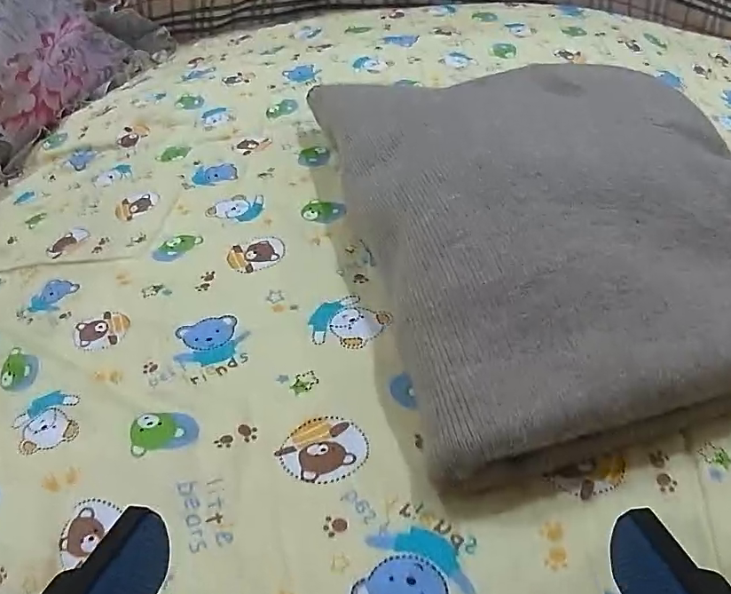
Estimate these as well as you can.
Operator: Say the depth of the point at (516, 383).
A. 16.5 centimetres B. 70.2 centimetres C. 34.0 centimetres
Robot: A. 16.5 centimetres
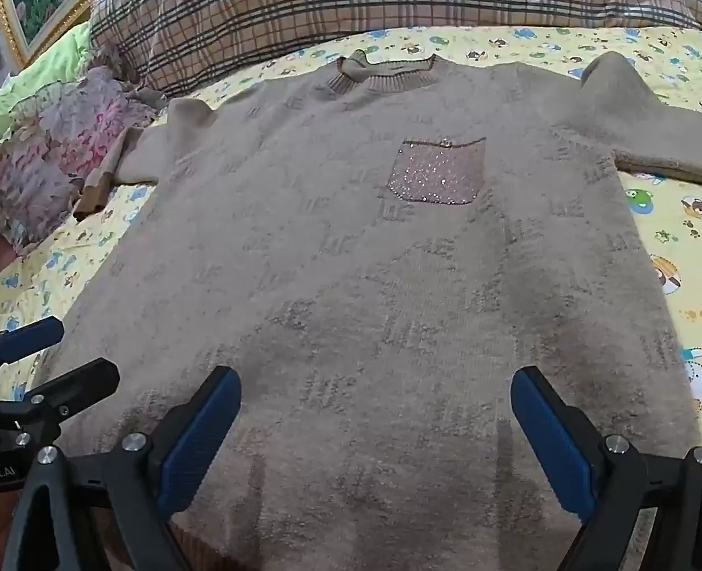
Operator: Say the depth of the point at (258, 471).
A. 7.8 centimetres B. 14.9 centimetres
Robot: B. 14.9 centimetres
